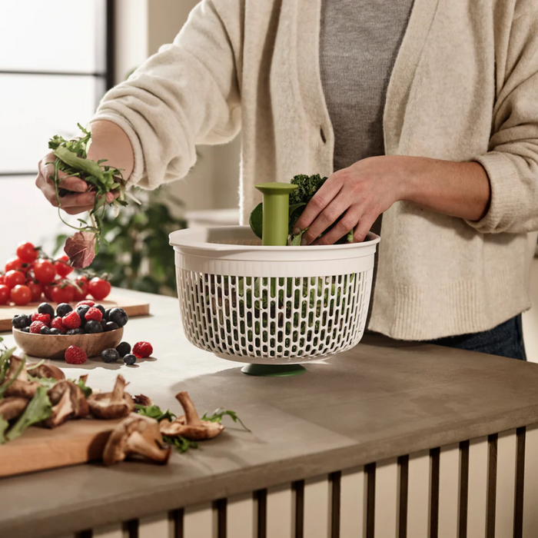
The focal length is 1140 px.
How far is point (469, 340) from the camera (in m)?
1.625
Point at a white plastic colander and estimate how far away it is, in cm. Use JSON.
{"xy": [271, 295], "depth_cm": 129.6}
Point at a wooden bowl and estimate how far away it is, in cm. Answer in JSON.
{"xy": [64, 342], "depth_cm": 145.8}
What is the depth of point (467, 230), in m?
1.604
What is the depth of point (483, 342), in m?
1.631
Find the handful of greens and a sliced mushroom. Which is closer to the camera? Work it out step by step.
Handful of greens: pixel (96, 184), depth ≈ 140.3 cm
Sliced mushroom: pixel (136, 441), depth ≈ 110.1 cm
Compare the depths: 110.1 < 140.3
Closer: sliced mushroom
